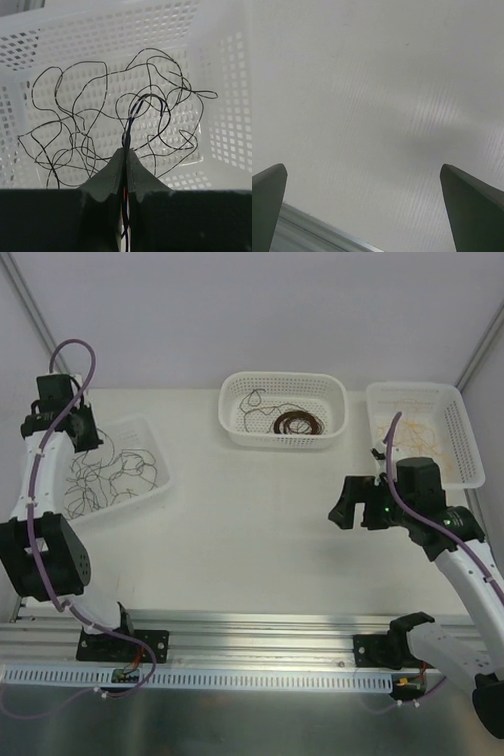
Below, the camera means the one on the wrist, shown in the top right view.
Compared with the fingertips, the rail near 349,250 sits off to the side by 1.9 cm to the left.
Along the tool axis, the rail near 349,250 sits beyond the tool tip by 4.0 cm.
